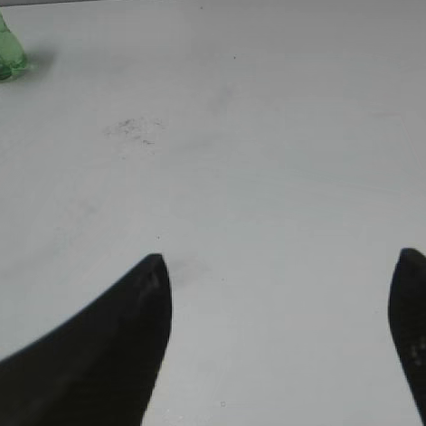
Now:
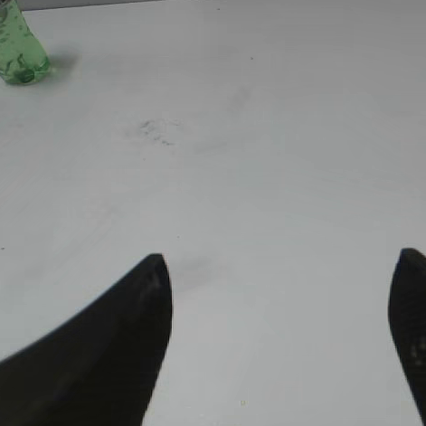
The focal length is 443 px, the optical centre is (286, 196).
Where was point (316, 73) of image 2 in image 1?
[298, 73]
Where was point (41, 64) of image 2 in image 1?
[18, 61]
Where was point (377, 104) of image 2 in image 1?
[359, 104]
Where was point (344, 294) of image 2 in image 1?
[326, 293]
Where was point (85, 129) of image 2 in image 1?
[63, 128]
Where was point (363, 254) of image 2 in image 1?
[345, 253]
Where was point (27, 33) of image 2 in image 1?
[4, 30]
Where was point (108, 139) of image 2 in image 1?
[88, 138]
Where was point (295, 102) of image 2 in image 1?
[278, 101]
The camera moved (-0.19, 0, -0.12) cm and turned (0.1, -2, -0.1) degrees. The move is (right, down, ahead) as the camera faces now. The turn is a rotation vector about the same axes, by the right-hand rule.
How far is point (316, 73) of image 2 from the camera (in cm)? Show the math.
Match in image 1: (298, 73)
Lens distortion: small
Corrected for the turn = (298, 73) rotated by (-0.1, 2, 0.1) degrees = (314, 74)
Disparity in x = 314 − 316 = -2 px, too small to triangulate
Estimated depth ≈ 52.8 cm
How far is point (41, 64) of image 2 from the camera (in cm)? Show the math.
Match in image 1: (18, 61)
Lens distortion: small
Corrected for the turn = (18, 61) rotated by (-0.1, 2, 0.1) degrees = (39, 64)
Disparity in x = 39 − 41 = -2 px, too small to triangulate
Estimated depth ≈ 55.2 cm
